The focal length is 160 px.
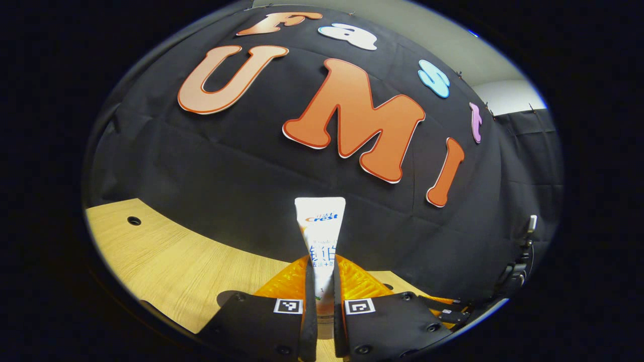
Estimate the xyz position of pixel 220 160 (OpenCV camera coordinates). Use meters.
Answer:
(-0.262, -0.070, 0.350)

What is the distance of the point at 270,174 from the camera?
386 millimetres

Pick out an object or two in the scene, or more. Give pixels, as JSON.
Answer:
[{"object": "white toothpaste tube", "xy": [320, 232]}]

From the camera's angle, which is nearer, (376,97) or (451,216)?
(376,97)

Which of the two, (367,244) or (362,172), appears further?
(367,244)

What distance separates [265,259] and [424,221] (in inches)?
23.57

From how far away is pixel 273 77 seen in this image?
1.053ft

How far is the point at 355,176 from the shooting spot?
433mm

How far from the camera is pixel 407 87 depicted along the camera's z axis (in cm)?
39.5

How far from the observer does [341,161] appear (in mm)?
413

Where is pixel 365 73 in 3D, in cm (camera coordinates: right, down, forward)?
(13.0, -38.0, 36.1)

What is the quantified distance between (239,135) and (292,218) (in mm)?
286

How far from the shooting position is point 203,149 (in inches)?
13.11

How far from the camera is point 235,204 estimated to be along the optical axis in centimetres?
38.5

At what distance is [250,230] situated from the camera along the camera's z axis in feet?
1.36

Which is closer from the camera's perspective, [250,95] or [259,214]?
[250,95]

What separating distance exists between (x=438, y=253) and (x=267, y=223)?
664mm

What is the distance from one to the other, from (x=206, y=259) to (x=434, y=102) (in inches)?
37.50
